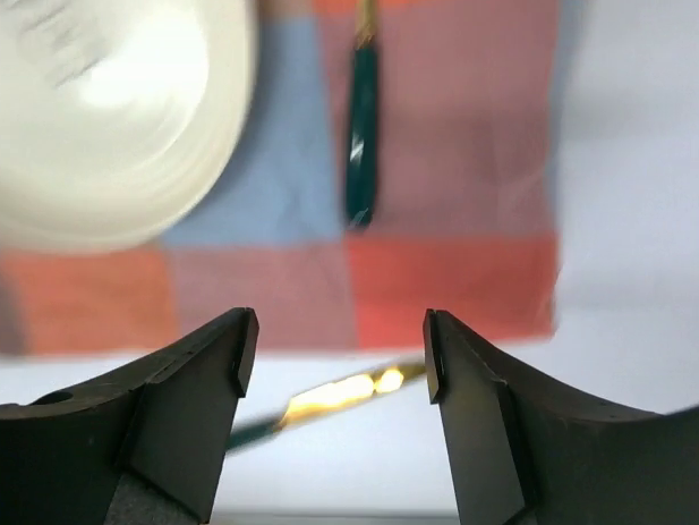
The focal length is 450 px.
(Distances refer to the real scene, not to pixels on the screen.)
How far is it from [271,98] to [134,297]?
14.3cm

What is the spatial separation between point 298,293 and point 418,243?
72mm

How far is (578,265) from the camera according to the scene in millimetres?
226

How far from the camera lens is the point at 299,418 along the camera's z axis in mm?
291

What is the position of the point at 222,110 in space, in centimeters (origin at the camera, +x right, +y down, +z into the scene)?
(-5.7, -6.8, 19.9)

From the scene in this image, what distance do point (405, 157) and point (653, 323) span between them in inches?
6.39

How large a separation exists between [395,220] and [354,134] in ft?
0.152

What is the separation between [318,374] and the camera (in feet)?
0.900

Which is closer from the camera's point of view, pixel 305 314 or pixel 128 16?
pixel 128 16

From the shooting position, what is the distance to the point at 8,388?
311mm

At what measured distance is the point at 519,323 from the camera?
0.234 meters

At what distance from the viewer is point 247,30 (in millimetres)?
179

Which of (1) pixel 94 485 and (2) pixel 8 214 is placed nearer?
(1) pixel 94 485

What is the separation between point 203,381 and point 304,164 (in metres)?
0.132

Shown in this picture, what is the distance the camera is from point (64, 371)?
0.977 feet

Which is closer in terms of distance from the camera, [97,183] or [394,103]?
[394,103]

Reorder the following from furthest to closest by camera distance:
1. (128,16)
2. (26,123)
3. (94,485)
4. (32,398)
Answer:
1. (32,398)
2. (26,123)
3. (128,16)
4. (94,485)

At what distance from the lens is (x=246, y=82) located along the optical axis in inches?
7.29

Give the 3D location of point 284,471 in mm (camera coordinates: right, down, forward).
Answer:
(-46, 148, 315)

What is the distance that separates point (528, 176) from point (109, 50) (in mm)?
200

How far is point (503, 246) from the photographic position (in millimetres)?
216

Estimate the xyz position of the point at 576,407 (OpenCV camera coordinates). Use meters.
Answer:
(0.036, 0.023, 0.070)

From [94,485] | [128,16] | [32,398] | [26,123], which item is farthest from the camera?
[32,398]
